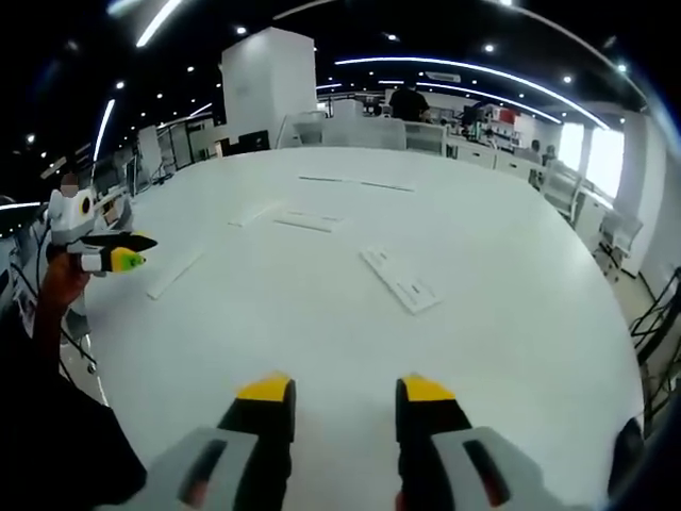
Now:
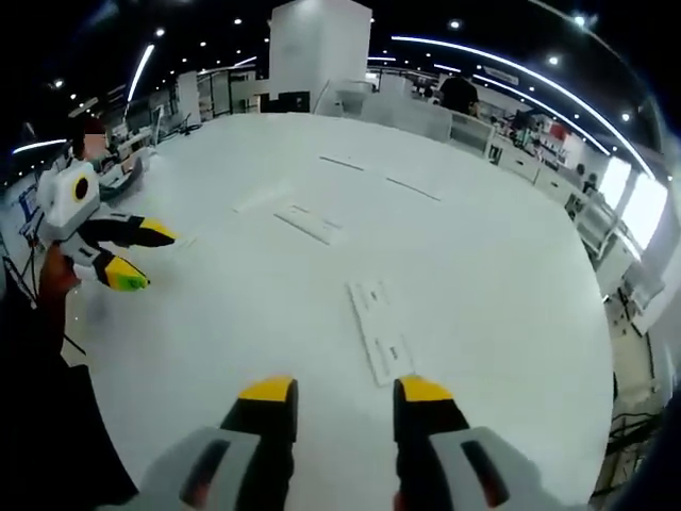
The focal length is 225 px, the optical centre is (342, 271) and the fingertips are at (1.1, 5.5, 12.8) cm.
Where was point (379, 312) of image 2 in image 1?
[392, 265]
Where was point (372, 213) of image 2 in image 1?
[360, 207]
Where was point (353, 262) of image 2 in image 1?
[358, 239]
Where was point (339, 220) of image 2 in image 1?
[335, 215]
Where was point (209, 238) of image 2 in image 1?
[217, 250]
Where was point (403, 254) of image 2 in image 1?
[397, 228]
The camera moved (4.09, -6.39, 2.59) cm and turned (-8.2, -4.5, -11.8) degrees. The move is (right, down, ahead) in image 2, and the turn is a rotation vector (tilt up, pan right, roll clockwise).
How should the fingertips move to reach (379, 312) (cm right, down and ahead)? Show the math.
Match in image 1: (392, 265)
Lens distortion: small
Without the rotation = (392, 265) rotated by (8.2, 4.5, 11.8) degrees = (415, 245)
Disparity in y = 245 - 312 = -67 px
Pixels from centre = 245 - 271 = -26 px
Depth = (focal length * move down - pixels from centre * move ahead) / disparity = (225 * (-6.39) - (-26) * 2.59) / (-67) = (-1437.75 - (-67.34)) / (-67) = -1370.41 / (-67) = 20.5 cm
Right of the camera ~ 3.5 cm
Down from the camera ~ 3.8 cm
Offset = (right, down, depth) - fingertips = (3.5, 3.8, 20.5) - (1.1, 5.5, 12.8) = (2.4, -1.7, 7.7) cm
Between the fingers? no
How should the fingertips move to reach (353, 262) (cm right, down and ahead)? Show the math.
Match in image 1: (358, 239)
Lens distortion: small
Without the rotation = (358, 239) rotated by (8.2, 4.5, 11.8) degrees = (386, 211)
Disparity in y = 211 - 262 = -51 px
Pixels from centre = 211 - 271 = -60 px
Depth = (focal length * move down - pixels from centre * move ahead) / disparity = (225 * (-6.39) - (-60) * 2.59) / (-51) = (-1437.75 - (-155.4)) / (-51) = -1282.35 / (-51) = 25.1 cm
Right of the camera = (x - centre x) * depth / focal length = (353 - 342) * 25.1 / 225 = 1.2 cm
Down from the camera = (y - centre y) * depth / focal length = (262 - 271) * 25.1 / 225 = -1.0 cm
Offset = (right, down, depth) - fingertips = (1.2, -1.0, 25.1) - (1.1, 5.5, 12.8) = (0.1, -6.5, 12.3) cm
Between the fingers? no
